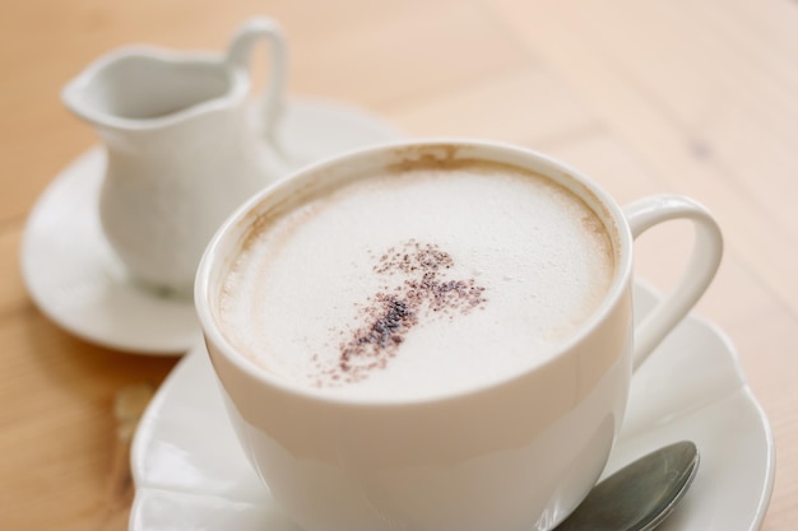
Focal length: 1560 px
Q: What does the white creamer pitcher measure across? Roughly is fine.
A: About 3 inches across.
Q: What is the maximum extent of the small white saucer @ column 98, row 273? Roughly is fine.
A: Looks like 5 inches.
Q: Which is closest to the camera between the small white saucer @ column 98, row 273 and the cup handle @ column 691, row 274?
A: Pretty sure it's the cup handle.
